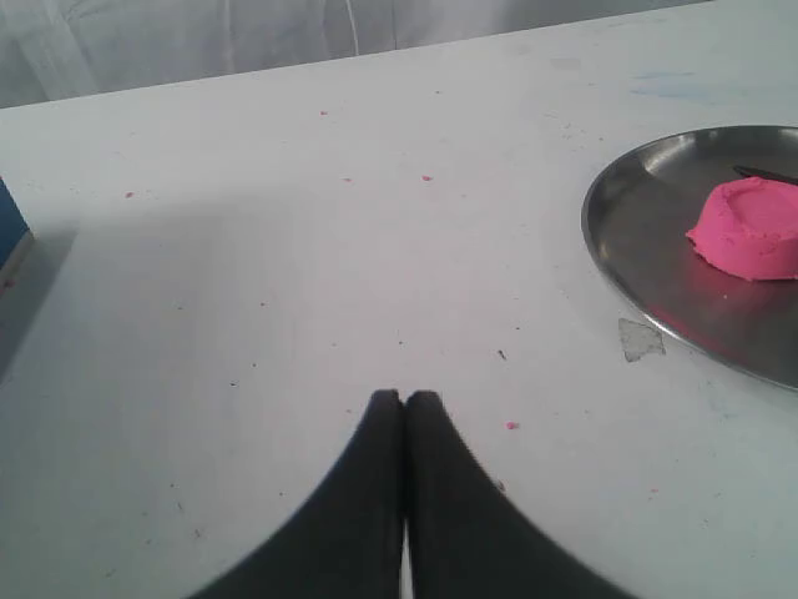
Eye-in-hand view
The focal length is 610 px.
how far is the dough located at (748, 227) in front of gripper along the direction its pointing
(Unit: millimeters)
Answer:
220
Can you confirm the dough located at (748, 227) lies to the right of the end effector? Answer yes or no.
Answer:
Yes.
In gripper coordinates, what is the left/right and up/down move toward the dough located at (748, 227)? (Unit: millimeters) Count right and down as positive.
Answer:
(187, 23)
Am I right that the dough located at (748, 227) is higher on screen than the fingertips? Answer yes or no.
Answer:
Yes.
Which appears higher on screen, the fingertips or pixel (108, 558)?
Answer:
The fingertips.
